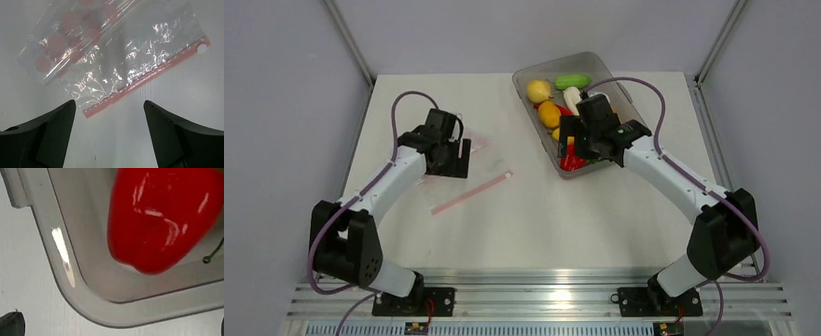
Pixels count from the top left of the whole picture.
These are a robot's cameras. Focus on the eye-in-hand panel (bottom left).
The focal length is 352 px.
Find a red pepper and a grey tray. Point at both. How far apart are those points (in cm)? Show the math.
Red pepper: pixel (162, 203), depth ≈ 21.8 cm
Grey tray: pixel (104, 306), depth ≈ 22.1 cm
Gap in the image plane ≈ 7.4 cm
Depth gap = 22.1 - 21.8 = 0.3 cm
Total distance = √(gap in the image plane² + depth gap²) = √(7.4² + 0.3²) = 7.4 cm
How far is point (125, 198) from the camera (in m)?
0.23
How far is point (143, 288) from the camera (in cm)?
23.4
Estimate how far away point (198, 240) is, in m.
0.23
